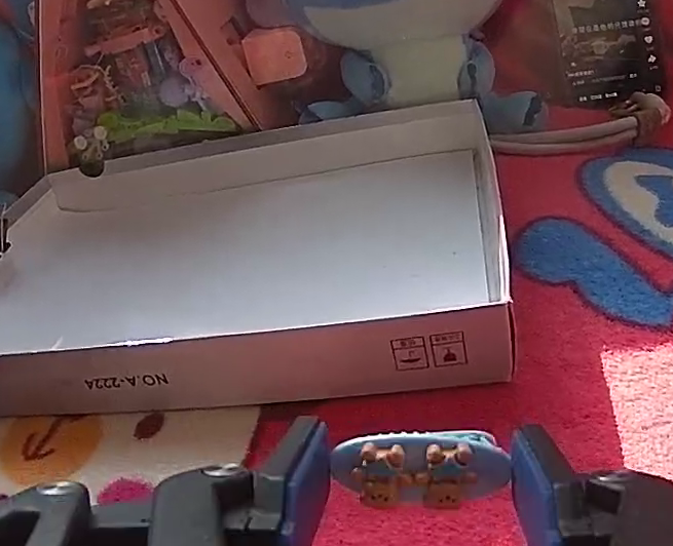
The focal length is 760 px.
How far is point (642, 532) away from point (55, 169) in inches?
20.22

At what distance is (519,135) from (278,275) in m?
0.180

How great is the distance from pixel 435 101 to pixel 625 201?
0.485 feet

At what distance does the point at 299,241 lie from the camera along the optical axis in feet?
1.354

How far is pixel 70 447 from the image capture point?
0.298 m

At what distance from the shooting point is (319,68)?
501 millimetres

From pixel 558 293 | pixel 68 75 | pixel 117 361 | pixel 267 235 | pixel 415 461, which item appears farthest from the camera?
pixel 68 75

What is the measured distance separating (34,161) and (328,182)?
232mm

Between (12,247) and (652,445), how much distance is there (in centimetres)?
39.2

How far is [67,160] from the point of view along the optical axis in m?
0.524

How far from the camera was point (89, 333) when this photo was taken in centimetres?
37.2

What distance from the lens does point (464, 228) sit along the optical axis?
0.386 m

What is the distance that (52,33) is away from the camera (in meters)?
0.474

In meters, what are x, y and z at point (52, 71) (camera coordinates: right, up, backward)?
(-0.197, 0.136, -0.490)

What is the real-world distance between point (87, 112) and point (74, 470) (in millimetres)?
307

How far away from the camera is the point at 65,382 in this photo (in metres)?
0.305

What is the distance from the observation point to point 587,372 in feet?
0.909

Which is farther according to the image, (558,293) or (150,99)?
(150,99)

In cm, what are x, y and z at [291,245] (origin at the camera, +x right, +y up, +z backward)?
(-2.4, 1.4, -40.8)

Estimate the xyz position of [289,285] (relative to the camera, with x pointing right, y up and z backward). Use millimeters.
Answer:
(-23, -6, -374)

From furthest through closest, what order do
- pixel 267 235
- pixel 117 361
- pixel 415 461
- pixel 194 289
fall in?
1. pixel 267 235
2. pixel 194 289
3. pixel 117 361
4. pixel 415 461

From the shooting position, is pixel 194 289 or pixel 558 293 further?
pixel 194 289

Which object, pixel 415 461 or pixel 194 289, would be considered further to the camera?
pixel 194 289
